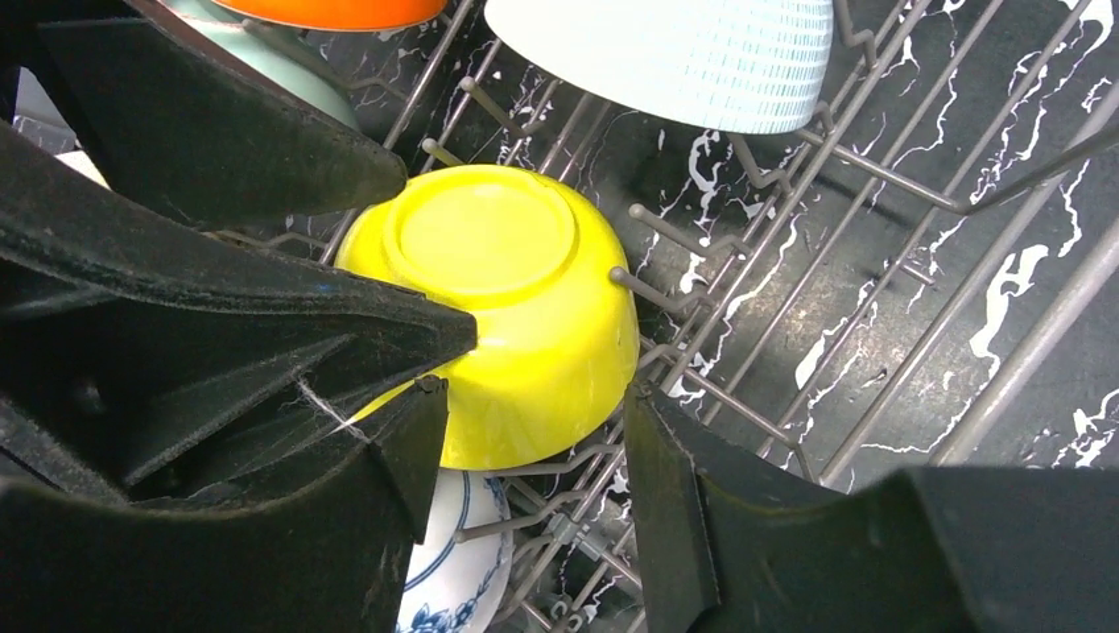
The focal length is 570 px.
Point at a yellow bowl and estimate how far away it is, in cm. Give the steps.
Pixel: (487, 238)
Opposite edges: (435, 172), (576, 442)
Span in the image = sqrt((576 - 435)^2 + (442 - 172)^2) = 305 px
Real span ≈ 9.7 cm
Depth = focal length * real span / span in the image = 570 * 9.7 / 305 = 18.1 cm
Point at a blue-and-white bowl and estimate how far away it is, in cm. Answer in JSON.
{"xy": [455, 583], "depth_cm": 19.0}
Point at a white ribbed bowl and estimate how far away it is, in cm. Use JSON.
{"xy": [713, 65], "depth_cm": 14.4}
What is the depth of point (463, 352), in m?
0.148
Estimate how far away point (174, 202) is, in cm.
15.6
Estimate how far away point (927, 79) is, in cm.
25.4
